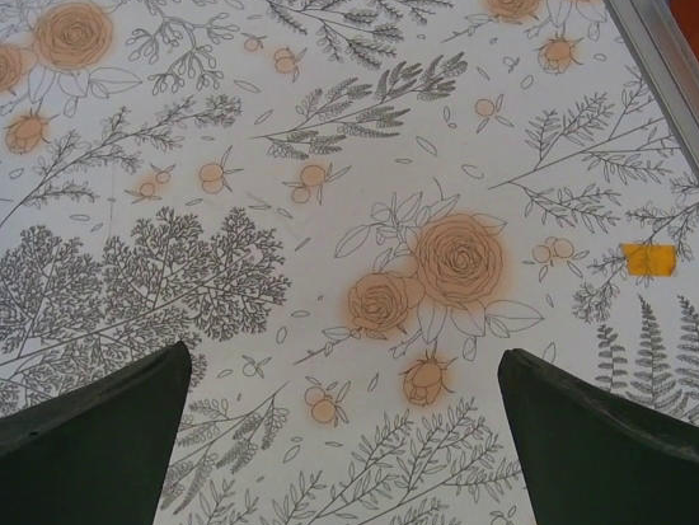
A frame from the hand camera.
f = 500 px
The left/right displacement of the metal frame rail near (688, 89) relative to the tool tip is 16.9 centimetres to the right.
The forward distance from the fingertips along the gripper's pointing direction to the metal frame rail near (688, 89) is 15.4 centimetres.
